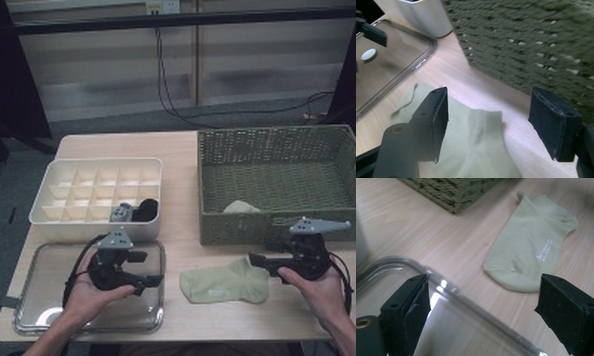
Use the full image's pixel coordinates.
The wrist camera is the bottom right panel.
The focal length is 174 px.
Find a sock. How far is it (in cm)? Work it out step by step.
Location: (527, 249)
Opposite edges: (502, 230), (558, 258)
Size in the image = √((558 - 502)² + (258 - 230)²) = 63 px
True size ≈ 7.6 cm
Distance from the camera = focal length · true size / size in the image = 174 · 7.6 / 63 = 21.0 cm
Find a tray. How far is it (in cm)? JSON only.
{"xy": [477, 310], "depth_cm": 15.4}
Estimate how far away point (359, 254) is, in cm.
14.5
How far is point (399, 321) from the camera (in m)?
0.066
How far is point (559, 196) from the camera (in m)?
0.287
